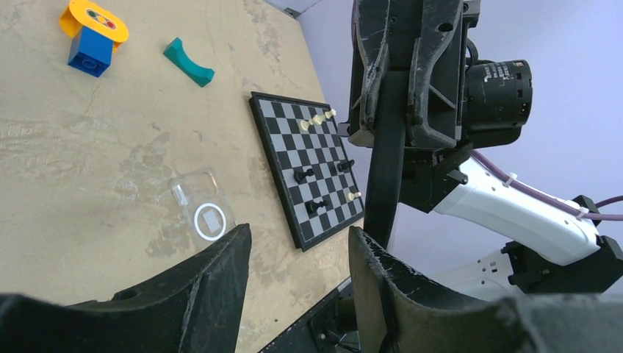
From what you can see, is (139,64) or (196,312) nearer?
(196,312)

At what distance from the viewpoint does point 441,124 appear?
18.4 cm

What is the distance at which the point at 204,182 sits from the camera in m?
0.467

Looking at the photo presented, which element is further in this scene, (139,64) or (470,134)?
(139,64)

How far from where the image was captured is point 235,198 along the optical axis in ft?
1.675

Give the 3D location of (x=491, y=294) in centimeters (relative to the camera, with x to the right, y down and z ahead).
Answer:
(23.9, 15.7, 42.6)

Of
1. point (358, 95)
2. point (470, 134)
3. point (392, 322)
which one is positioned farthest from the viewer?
point (470, 134)

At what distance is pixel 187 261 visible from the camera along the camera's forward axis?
0.323 feet

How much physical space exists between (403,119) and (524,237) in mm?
311

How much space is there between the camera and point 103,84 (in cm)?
38.7

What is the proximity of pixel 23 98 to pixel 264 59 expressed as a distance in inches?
18.49

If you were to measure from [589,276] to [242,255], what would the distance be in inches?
16.12

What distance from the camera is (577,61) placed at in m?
0.639

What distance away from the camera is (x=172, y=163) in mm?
434

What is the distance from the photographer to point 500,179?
1.131 ft

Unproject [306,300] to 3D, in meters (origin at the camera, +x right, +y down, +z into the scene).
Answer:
(-0.018, 0.222, 0.577)

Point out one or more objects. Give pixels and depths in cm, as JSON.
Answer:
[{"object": "teal curved block", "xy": [189, 62], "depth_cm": 50.0}]

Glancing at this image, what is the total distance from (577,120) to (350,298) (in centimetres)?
59.5
